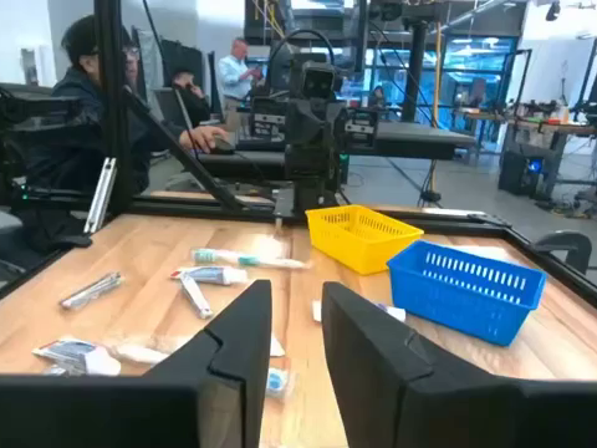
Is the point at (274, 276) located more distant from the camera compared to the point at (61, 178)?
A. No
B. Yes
A
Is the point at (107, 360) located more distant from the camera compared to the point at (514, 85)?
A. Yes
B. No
B
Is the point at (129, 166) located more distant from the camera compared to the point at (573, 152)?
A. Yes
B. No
B
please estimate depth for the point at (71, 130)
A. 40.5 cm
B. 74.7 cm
B
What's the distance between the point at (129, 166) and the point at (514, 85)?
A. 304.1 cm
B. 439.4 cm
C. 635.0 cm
B
